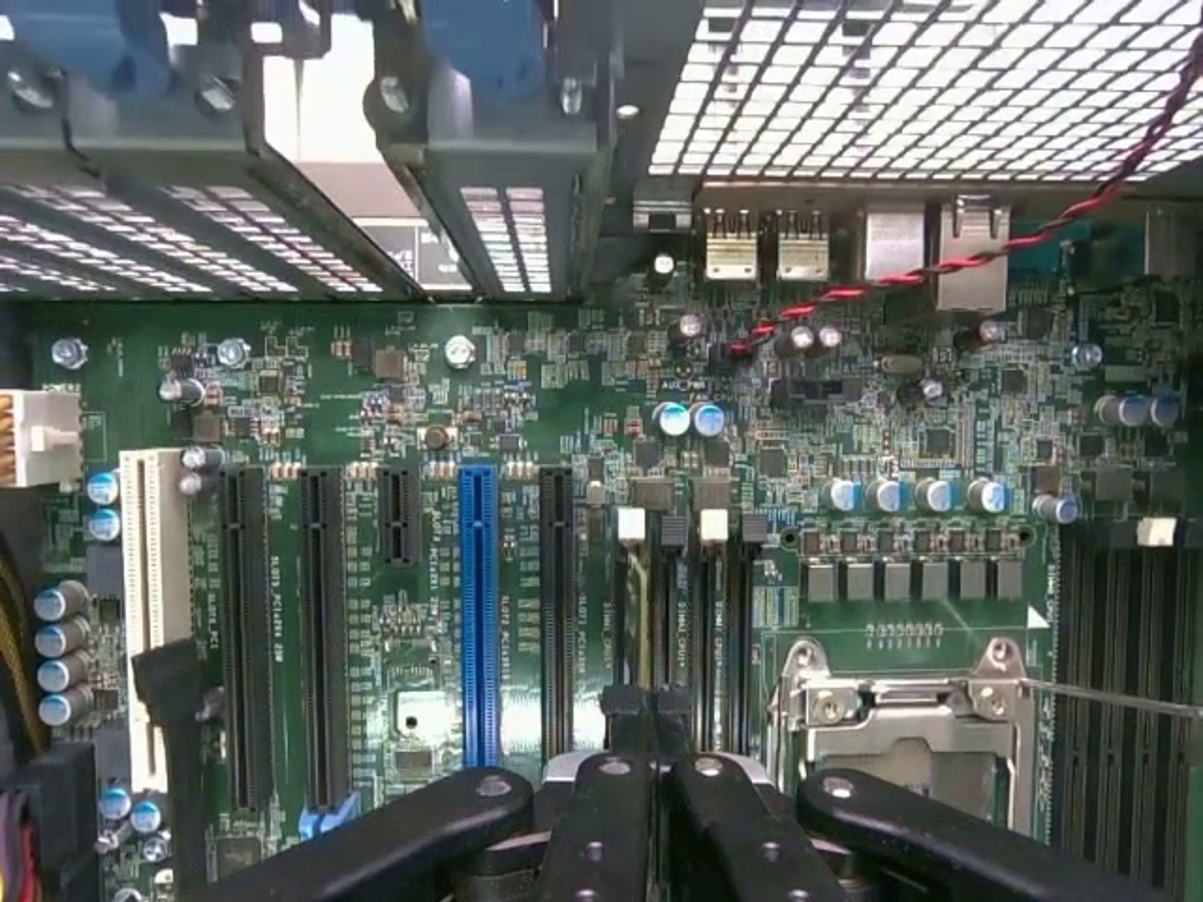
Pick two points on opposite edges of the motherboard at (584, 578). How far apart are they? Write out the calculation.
Physical span ~ 27.3 cm
Edge pixels: (47, 604), (1072, 556)
Span in pixels = sqrt((1072 - 47)**2 + (604 - 556)**2) = 1026 px
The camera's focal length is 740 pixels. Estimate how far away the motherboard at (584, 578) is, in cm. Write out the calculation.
Distance from the camera = focal length * physical span / span in pixels = 740 * 27.3 / 1026 = 19.7 cm
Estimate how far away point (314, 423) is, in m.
0.19
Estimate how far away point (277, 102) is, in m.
0.09
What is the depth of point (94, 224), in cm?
11.7
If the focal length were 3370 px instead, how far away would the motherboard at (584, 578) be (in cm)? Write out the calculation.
Distance from the camera = focal length * physical span / span in pixels = 3370 * 27.3 / 1026 = 89.7 cm
